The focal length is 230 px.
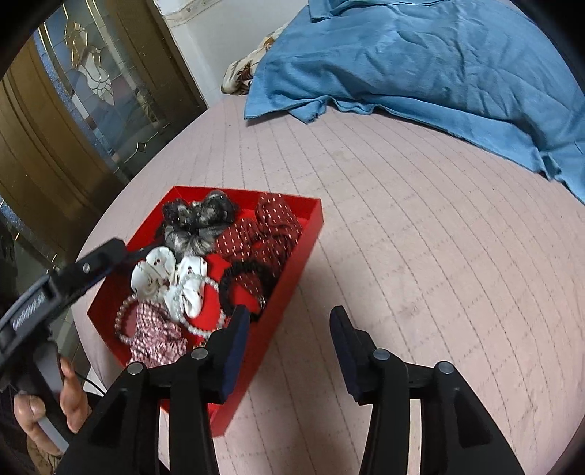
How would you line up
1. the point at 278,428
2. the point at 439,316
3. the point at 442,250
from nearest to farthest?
the point at 278,428, the point at 439,316, the point at 442,250

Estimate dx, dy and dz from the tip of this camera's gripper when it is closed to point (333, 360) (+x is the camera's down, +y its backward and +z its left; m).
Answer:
(0.050, -0.033, -0.035)

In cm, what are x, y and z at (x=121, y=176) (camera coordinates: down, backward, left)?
(-33.0, -74.0, 73.3)

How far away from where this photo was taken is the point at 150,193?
1.332ft

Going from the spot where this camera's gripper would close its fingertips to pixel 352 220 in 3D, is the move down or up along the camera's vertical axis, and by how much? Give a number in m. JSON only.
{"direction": "up", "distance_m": 0.071}

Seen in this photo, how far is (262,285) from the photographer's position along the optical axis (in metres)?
0.188

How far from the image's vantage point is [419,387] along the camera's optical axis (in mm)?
61

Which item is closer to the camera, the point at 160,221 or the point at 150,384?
the point at 150,384

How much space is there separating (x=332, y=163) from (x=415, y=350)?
10.24 inches

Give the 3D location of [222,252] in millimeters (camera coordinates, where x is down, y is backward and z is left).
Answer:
(1, -215, 66)

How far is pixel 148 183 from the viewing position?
17.46 inches

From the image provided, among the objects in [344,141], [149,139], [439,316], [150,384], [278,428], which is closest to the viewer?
[150,384]

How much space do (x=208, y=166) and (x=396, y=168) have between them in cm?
32.8

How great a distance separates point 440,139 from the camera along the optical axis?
0.932ft

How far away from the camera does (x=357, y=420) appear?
0.421ft

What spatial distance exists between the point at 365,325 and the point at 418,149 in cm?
28.1

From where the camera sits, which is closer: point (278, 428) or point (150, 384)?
point (150, 384)

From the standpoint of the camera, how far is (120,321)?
8.60 inches

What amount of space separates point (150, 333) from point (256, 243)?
0.439 feet

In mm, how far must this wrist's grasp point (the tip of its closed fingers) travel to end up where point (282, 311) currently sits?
63

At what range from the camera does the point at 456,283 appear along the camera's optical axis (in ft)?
0.547

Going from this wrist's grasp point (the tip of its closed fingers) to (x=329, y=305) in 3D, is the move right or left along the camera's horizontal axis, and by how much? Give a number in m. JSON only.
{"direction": "right", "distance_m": 0.035}

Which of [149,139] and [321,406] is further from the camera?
[149,139]

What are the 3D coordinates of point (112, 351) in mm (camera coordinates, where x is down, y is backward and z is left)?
(105, -163, 185)

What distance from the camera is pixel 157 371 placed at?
0.068 m

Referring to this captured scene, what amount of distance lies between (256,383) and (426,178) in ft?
0.996

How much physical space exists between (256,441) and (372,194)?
28.1 centimetres
